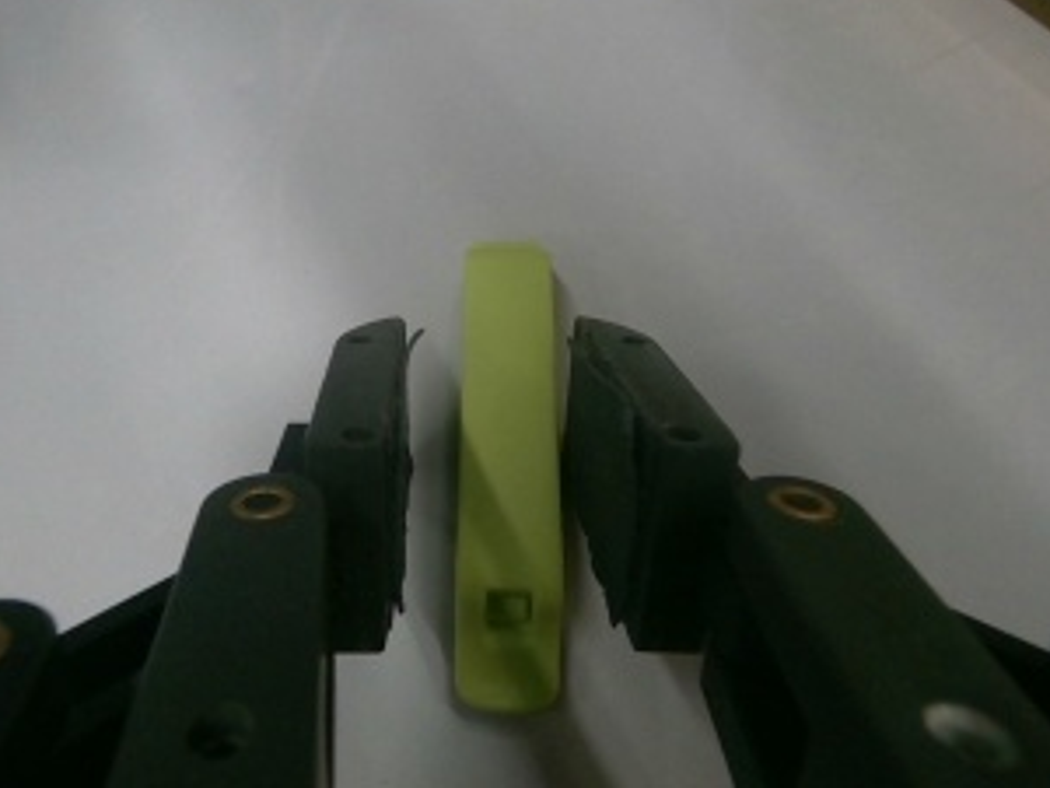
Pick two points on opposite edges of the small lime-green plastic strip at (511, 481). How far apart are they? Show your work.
Physical span ≈ 6.2 cm
Endpoints: (506, 713), (518, 244)
Apparent span = √((518 - 506)² + (713 - 244)²) = 469 px
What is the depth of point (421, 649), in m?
0.100
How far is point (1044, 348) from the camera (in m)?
0.116
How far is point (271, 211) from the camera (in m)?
0.132
